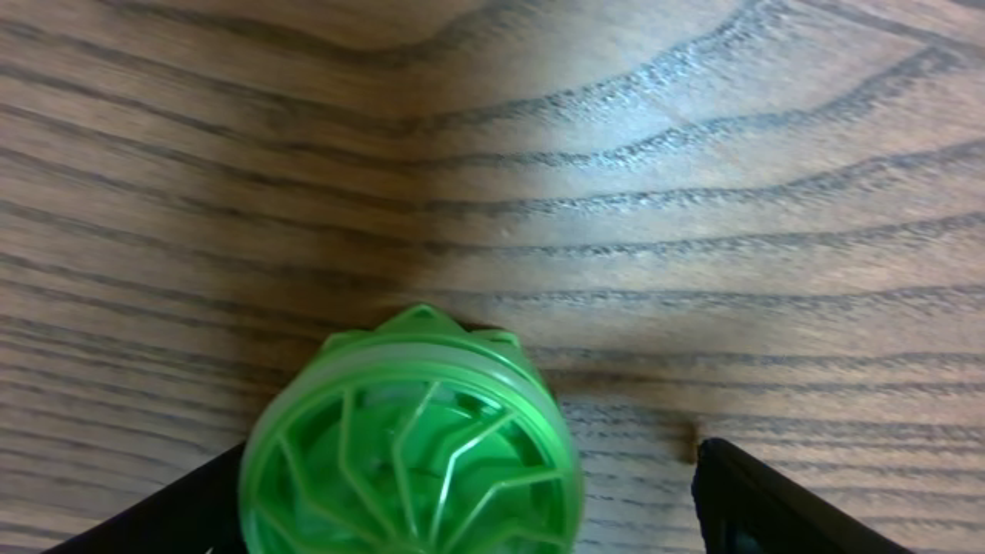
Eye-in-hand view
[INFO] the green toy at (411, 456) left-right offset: Left: 11 millimeters.
